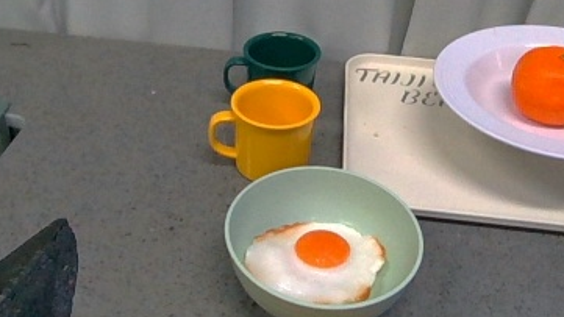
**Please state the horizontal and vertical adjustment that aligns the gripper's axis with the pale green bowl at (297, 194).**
Right: 9 mm; down: 217 mm

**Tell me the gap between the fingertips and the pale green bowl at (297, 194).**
Around 381 mm

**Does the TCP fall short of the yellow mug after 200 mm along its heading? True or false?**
True

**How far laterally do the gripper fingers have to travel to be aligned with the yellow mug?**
Left: 4 mm

